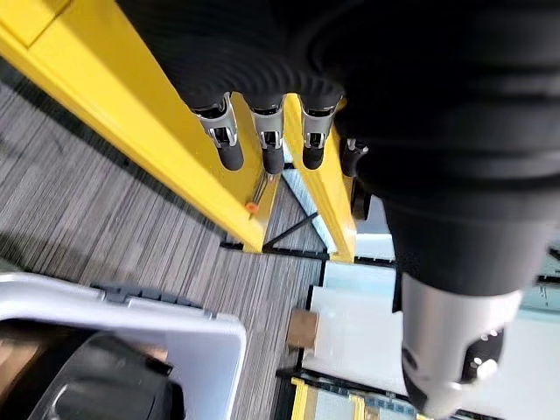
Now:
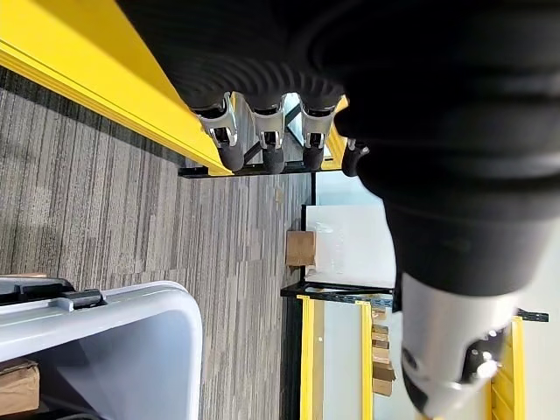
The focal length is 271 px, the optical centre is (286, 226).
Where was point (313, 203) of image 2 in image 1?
[320, 285]
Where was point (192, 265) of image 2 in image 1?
hidden
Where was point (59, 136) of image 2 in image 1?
[157, 211]
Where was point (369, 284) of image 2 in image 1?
[365, 382]
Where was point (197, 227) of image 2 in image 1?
[222, 290]
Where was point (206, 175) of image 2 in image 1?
[239, 250]
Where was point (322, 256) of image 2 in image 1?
[322, 341]
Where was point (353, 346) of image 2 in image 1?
out of view
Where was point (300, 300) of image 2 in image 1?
[294, 385]
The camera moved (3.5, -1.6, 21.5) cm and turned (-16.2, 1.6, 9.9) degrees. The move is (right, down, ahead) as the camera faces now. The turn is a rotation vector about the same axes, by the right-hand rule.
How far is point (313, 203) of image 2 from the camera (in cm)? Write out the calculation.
In image 1: (320, 285)
Lens distortion: small
With the camera's turn undone = (320, 285) rotated by (16.2, -1.6, -9.9) degrees = (315, 202)
Disparity in x = 315 - 313 = 2 px, too small to triangulate
Depth ≈ 217.5 cm
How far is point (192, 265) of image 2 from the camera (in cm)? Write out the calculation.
In image 1: hidden, so can't triangulate
Depth ≈ 93.5 cm
